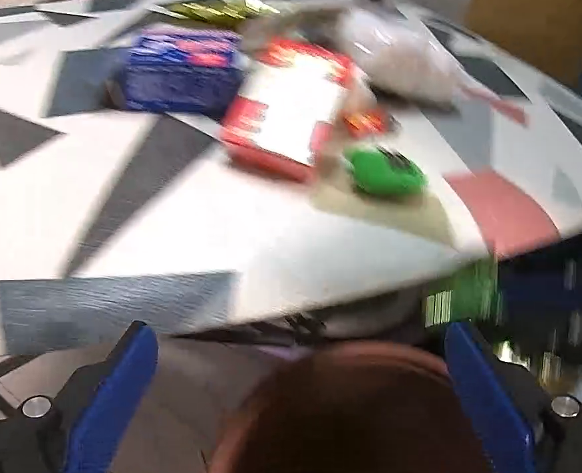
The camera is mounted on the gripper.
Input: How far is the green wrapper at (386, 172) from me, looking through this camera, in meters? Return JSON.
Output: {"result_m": 0.227}
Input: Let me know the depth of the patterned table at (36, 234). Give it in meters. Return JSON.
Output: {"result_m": 0.182}
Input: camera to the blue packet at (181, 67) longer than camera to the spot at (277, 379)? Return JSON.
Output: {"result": false}
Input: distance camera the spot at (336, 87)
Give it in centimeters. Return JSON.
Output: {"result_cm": 23.6}
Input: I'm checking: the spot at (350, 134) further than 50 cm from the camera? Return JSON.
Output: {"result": false}
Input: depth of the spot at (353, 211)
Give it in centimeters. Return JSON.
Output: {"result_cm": 23.0}
